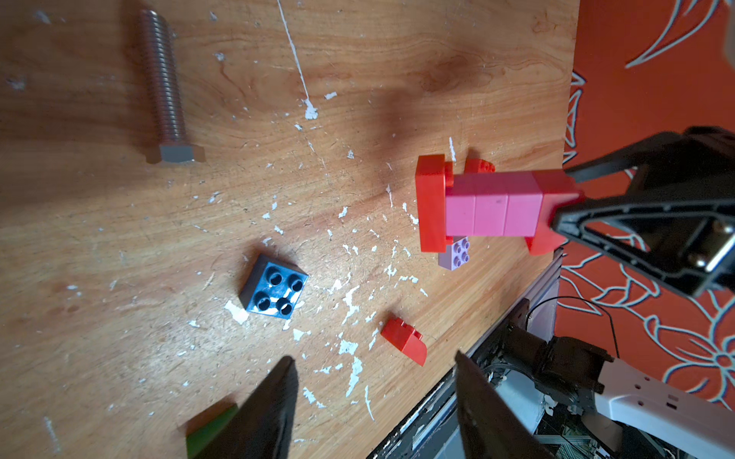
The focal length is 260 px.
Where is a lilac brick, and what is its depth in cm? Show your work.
Pixel: (455, 257)
Endpoints: (443, 267), (469, 242)
Apparent size = √((469 − 443)² + (267 − 242)²) = 36 px
Physical size ≈ 4.1 cm
Distance = focal length × physical size ÷ apparent size = 260 × 4.1 ÷ 36 = 29.6 cm
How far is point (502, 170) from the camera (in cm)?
37.8
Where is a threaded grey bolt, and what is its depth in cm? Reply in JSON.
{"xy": [177, 148], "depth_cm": 12.4}
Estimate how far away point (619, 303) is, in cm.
60.8
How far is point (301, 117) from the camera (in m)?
0.180
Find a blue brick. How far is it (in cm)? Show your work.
Pixel: (276, 281)
Endpoints: (248, 278), (297, 300)
Apparent size = √((297 − 248)² + (300 − 278)²) = 54 px
Physical size ≈ 3.5 cm
Distance = focal length × physical size ÷ apparent size = 260 × 3.5 ÷ 54 = 16.9 cm
